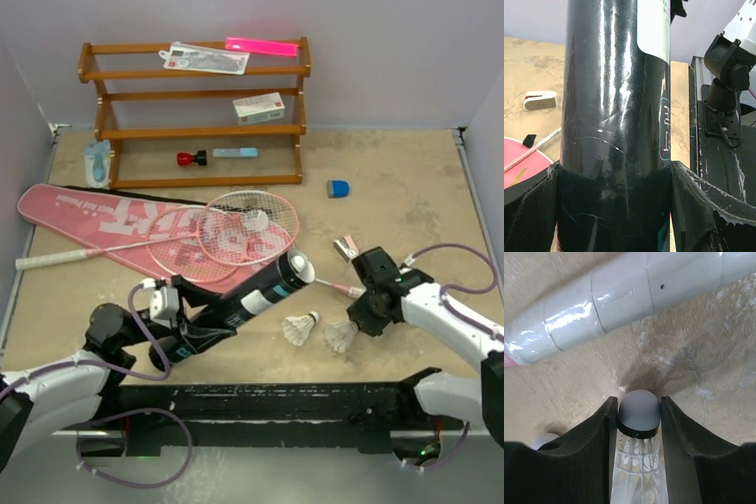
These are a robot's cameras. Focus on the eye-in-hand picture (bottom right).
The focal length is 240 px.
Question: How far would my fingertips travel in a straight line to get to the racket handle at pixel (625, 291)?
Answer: 7.7 cm

